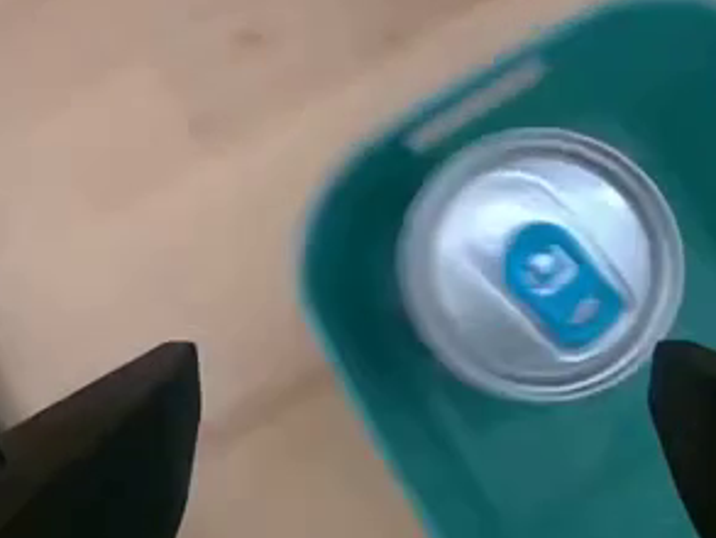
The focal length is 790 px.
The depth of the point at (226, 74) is 295 millimeters.
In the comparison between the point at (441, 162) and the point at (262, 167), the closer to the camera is the point at (441, 162).
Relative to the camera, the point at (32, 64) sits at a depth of 297 millimeters.
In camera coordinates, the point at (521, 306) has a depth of 151 millimeters.
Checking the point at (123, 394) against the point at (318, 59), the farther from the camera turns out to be the point at (318, 59).
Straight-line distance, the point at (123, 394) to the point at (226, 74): 226 millimeters.
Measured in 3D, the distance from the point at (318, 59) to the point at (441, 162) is 80 millimeters.
